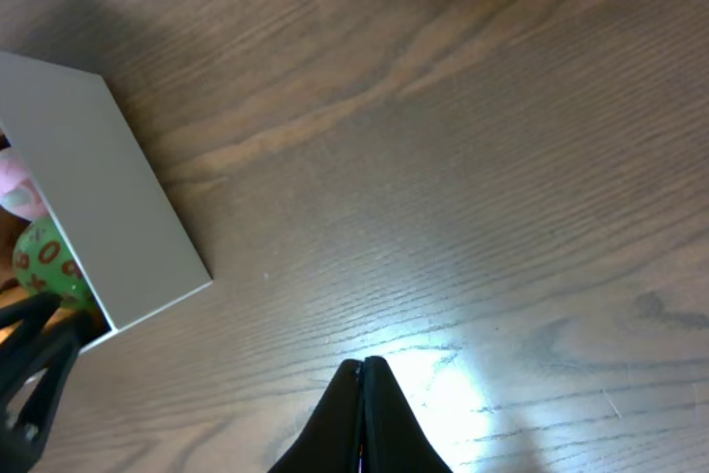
To grab the green ball, do I steer left or right?
Options: left | right

left

Robot, how far forward along the tool axis is the green ball from your fingertips?
Options: 0.275m | 0.089m | 0.156m | 0.050m

0.156m

